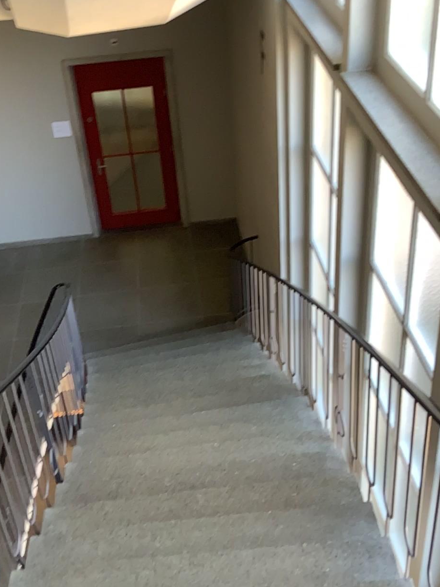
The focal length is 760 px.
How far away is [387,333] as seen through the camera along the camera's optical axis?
4349mm

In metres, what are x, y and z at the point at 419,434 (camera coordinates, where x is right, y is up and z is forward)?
(0.83, -0.58, 3.18)

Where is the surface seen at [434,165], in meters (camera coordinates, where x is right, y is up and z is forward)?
(0.88, 0.53, 3.10)

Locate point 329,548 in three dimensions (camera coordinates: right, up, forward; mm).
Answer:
(461, -1067, 3251)

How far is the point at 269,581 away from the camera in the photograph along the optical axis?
119 inches

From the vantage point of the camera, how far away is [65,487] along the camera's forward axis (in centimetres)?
418

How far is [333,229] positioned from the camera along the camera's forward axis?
482 cm

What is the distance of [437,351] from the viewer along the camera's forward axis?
10.3 feet

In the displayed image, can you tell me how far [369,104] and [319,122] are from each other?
109cm

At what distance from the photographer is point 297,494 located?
3.80 m

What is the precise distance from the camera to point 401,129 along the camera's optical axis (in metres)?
3.45

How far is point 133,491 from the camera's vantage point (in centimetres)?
402

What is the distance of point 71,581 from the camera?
3.19 metres
